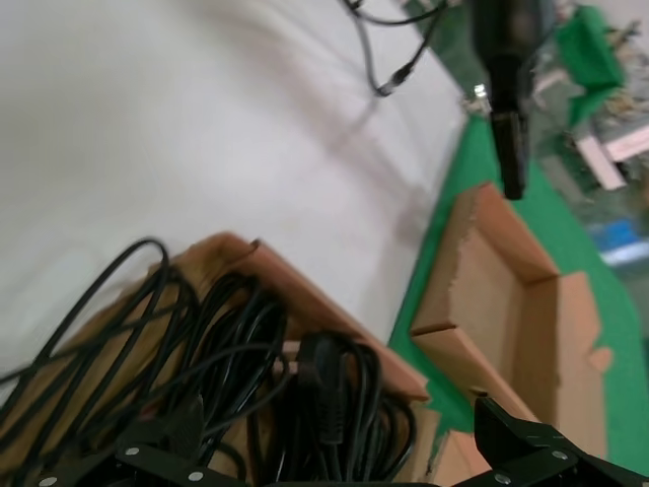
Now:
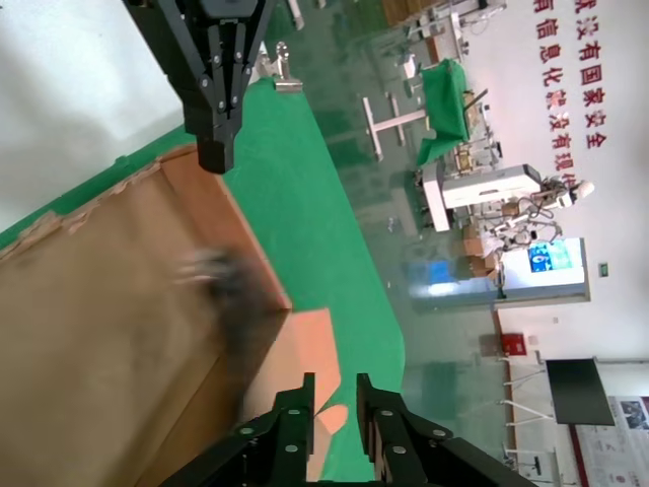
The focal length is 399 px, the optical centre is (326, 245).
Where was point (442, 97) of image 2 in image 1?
[582, 49]
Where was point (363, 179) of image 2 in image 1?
hidden
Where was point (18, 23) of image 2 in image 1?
[381, 144]
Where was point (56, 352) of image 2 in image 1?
[459, 314]
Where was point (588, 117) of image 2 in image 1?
out of view
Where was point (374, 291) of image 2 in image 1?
[593, 258]
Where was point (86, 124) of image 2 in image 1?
[417, 187]
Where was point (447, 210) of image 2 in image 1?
[616, 164]
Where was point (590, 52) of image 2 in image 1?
out of view
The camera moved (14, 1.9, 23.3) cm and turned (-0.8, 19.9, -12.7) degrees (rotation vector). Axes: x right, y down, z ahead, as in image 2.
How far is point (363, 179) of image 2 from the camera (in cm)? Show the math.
Match in image 1: hidden, so can't triangulate
Estimated depth ≈ 325.9 cm
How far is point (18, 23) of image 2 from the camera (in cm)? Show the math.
Match in image 1: (381, 144)
Lens distortion: small
Corrected for the turn = (381, 144) rotated by (0.8, -19.9, 12.7) degrees = (264, 137)
Parallax in x = 264 - 18 = 246 px
Pixels from centre = 264 - 326 = -62 px
Depth = (focal length × move right - pixels from centre × move ahead) / parallax = (399 × 14 - (-62) × 23.3) / 246 = (5586 - (-1444.6)) / 246 = 7030.6 / 246 = 28.6 cm
